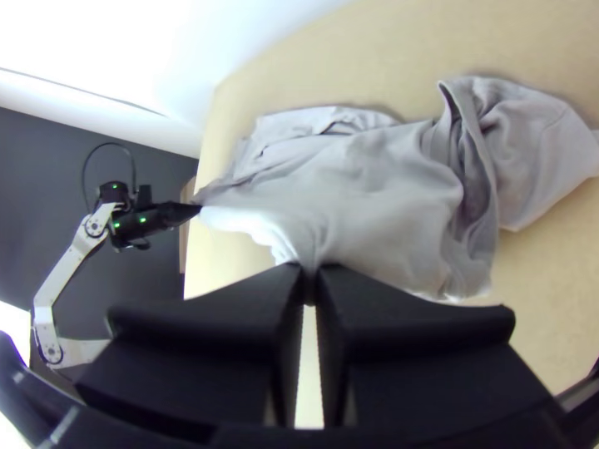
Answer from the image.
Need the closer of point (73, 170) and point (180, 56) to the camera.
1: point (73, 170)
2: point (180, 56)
2
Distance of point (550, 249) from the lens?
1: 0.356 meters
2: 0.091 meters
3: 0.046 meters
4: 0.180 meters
4
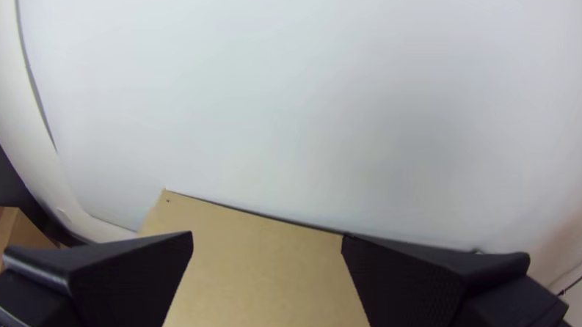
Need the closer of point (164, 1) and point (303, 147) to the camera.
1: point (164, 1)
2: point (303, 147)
1
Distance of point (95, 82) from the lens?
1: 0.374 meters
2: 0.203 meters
1
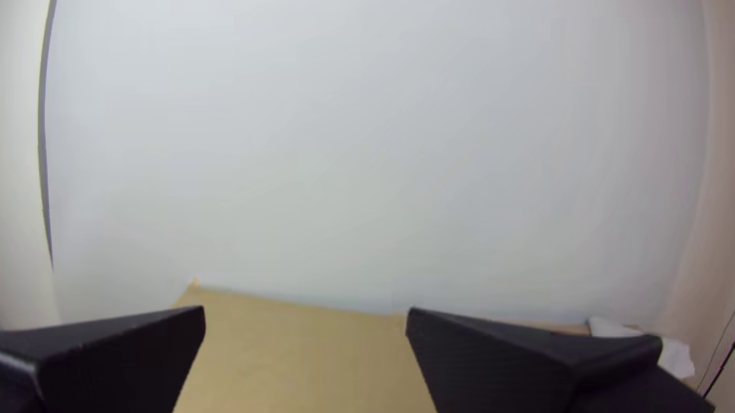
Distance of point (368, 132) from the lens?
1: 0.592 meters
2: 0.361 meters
1
